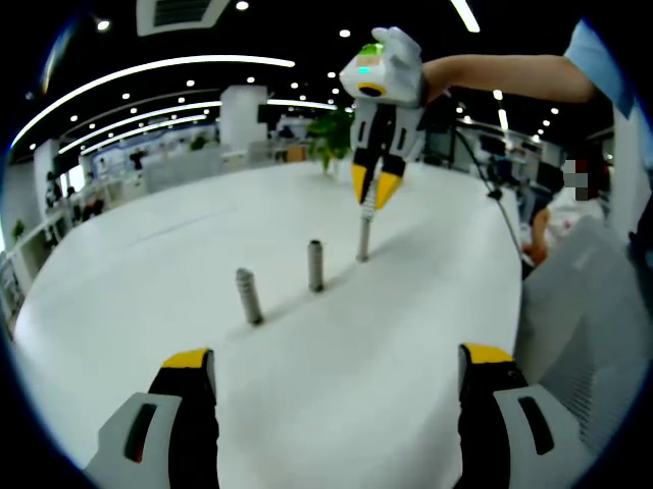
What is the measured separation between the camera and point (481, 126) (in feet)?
11.72

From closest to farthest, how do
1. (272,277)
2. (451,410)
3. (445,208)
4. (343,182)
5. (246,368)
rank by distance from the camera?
(451,410) < (246,368) < (272,277) < (445,208) < (343,182)

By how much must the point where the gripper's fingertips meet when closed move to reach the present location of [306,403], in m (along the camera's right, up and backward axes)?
(-0.022, -0.050, -0.009)

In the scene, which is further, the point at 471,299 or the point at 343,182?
the point at 343,182

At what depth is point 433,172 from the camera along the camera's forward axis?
3.910 feet

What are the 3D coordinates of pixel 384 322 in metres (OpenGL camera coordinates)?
(0.049, -0.070, -0.196)

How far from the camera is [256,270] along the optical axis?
0.869ft

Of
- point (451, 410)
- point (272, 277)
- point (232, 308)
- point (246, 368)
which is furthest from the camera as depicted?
point (272, 277)

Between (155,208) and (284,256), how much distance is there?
22.31 inches

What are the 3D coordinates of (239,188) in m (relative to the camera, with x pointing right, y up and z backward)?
(-0.312, 0.202, -0.655)

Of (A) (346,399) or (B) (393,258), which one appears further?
(B) (393,258)

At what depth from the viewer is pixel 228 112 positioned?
355.6 centimetres

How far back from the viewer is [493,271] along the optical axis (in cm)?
27.0

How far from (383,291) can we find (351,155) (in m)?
0.55

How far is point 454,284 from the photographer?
245 mm

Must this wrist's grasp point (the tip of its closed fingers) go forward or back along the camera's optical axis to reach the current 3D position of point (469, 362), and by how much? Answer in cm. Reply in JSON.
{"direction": "back", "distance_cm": 4.1}

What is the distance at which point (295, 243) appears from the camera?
330 mm

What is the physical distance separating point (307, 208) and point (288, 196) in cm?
12.4

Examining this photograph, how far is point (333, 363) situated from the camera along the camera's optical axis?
156 millimetres

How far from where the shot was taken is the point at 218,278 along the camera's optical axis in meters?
0.25

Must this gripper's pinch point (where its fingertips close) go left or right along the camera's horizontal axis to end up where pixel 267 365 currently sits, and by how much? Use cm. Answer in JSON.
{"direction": "left", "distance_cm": 5.6}

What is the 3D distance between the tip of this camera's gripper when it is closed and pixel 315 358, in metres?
0.06

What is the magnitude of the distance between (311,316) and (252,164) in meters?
3.02

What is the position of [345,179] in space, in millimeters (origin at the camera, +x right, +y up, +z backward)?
(43, 245, -731)

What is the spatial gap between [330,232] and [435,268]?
0.594 ft

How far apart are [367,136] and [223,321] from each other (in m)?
0.25

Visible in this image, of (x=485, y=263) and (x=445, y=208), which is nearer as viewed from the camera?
(x=485, y=263)
